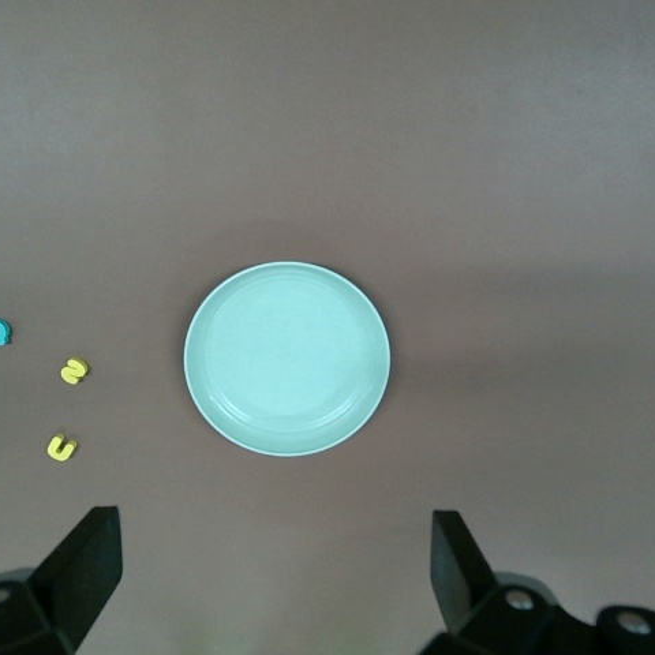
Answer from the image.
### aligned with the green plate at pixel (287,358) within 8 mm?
No.

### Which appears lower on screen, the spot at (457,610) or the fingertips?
In the photo, the spot at (457,610) appears lower than the fingertips.

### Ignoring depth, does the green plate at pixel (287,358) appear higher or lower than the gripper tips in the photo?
The green plate at pixel (287,358) is higher in the photo.

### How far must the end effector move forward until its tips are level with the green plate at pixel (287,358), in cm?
It's 36.7 cm.

